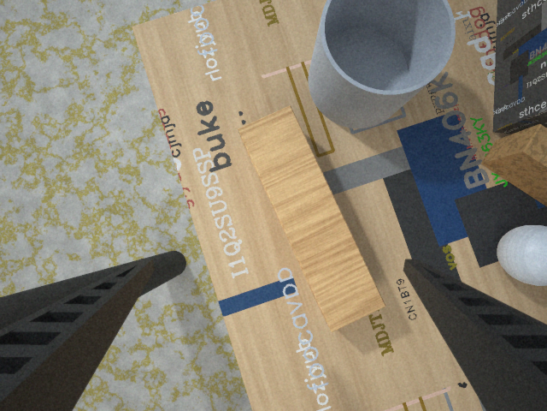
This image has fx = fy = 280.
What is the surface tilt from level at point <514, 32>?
90 deg
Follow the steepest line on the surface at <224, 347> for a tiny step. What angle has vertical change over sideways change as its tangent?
0 deg
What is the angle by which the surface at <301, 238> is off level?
0 deg
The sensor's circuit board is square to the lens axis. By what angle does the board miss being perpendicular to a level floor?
86 deg
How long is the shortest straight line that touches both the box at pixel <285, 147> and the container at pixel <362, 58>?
0.026 m
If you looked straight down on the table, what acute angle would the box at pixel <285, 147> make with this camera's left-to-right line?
65 deg
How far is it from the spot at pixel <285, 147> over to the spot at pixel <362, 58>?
0.103 m
